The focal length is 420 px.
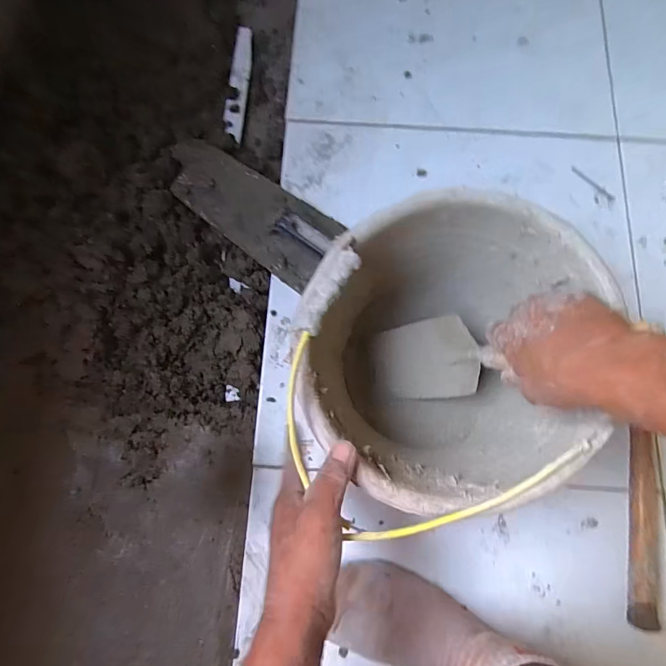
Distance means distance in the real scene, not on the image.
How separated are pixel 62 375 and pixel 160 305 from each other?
0.15m

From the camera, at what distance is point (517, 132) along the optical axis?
25.17 inches

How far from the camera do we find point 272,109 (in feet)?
2.28

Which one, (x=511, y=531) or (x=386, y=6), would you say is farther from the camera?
(x=386, y=6)

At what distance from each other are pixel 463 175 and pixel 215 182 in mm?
353

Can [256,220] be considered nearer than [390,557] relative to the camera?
No

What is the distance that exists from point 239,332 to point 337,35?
1.660ft

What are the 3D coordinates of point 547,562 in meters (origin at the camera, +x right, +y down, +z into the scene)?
(0.248, 0.265, 0.481)

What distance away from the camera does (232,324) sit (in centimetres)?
54.7

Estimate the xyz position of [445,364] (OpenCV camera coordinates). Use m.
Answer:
(0.125, 0.035, 0.464)

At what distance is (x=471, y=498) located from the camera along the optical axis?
0.32 m

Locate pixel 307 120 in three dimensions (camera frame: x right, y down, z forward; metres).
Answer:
(-0.038, -0.323, 0.632)

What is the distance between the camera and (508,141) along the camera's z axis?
0.63 m

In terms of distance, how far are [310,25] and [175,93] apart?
0.24 m

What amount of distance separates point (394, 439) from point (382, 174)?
377 mm

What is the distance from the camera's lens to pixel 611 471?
0.50 metres

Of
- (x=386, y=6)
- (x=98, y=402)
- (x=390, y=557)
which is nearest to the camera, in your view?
(x=390, y=557)

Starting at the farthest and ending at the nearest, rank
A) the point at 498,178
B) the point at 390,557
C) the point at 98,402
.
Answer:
the point at 498,178
the point at 98,402
the point at 390,557

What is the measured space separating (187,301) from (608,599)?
24.42 inches

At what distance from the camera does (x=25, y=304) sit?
516 mm

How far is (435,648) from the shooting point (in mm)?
405

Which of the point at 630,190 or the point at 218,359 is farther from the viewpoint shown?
the point at 630,190

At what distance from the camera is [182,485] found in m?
0.51
